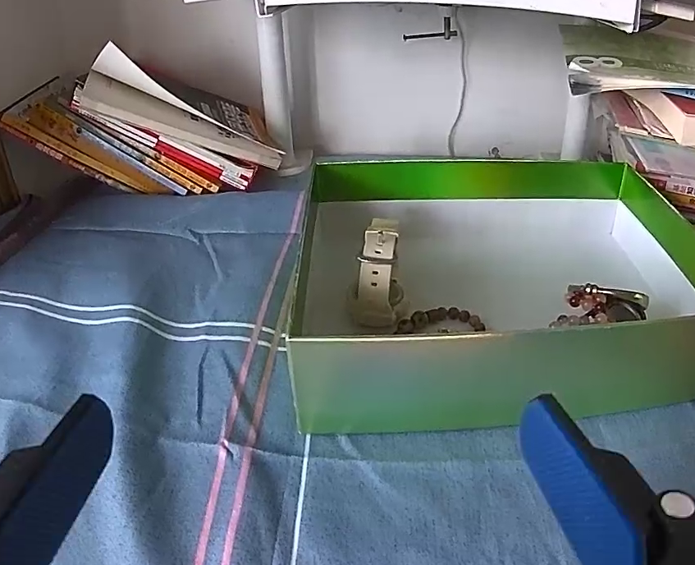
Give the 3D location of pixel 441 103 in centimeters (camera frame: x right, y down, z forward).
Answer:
(12.0, -22.0, 59.4)

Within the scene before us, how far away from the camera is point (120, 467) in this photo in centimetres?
24.5

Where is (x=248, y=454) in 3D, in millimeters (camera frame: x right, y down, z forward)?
(-53, 94, 259)

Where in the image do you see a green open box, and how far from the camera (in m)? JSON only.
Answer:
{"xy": [520, 383], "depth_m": 0.245}

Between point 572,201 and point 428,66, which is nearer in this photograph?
point 572,201

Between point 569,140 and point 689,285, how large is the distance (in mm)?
287

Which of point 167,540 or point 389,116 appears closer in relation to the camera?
point 167,540

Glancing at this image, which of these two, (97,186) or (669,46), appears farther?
(97,186)

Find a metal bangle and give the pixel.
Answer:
(602,305)

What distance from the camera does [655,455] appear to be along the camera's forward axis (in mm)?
240

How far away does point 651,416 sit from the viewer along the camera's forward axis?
26.3 centimetres

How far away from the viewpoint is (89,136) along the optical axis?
0.475 meters

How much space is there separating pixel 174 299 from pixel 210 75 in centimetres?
34.8

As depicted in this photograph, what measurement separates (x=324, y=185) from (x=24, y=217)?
35.4 cm

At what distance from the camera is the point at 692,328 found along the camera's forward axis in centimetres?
22.6

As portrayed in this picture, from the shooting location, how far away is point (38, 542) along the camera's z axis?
6.7 cm

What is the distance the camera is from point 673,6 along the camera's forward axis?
0.273 m

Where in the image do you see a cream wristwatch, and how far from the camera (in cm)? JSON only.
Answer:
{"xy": [378, 276], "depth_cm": 30.9}

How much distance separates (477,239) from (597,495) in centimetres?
36.3

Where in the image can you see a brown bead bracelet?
[440,315]

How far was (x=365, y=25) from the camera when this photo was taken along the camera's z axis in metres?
0.543
